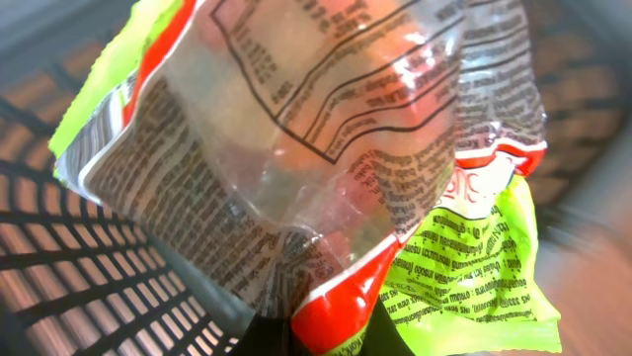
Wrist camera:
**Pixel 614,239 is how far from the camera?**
About 490 millimeters from the camera.

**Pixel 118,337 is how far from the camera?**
About 214 millimeters from the camera.

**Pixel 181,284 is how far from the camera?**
About 348 millimeters from the camera.

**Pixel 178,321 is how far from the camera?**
About 289 millimeters from the camera.

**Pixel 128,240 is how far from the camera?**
About 318 millimeters from the camera.

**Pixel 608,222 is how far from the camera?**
About 488 millimeters from the camera.

